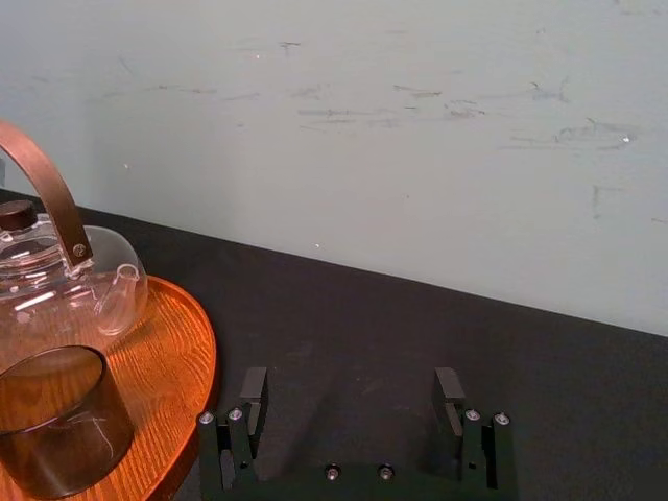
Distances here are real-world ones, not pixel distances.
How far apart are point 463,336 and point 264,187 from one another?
26.0 cm

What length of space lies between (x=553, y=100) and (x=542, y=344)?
19.1cm

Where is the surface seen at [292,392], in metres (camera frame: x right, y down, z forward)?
(-0.032, 0.101, 0.305)

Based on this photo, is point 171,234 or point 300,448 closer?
point 300,448

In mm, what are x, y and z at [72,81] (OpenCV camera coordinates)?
(-334, -222, 515)

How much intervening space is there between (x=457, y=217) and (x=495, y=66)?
0.416 feet

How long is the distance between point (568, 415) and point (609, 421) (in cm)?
2.5

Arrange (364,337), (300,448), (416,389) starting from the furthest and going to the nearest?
(364,337)
(416,389)
(300,448)

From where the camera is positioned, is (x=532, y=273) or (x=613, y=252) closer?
(x=613, y=252)

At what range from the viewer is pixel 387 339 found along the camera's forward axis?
35.1 cm

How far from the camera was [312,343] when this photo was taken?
352 millimetres

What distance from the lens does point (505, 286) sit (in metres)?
0.38

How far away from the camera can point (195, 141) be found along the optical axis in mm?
469

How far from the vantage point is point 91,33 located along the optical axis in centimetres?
46.5

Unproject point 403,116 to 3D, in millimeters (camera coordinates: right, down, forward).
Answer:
(58, -121, 352)

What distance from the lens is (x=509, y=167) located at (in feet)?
1.09

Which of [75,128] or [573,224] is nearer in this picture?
[573,224]

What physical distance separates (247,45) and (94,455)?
0.35 metres

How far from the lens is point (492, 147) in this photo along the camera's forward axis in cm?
33.1

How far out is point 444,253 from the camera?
0.40 metres

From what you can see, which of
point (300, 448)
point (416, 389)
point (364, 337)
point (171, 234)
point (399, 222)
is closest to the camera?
point (300, 448)

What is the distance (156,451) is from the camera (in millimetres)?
265

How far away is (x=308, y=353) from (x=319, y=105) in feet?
0.74
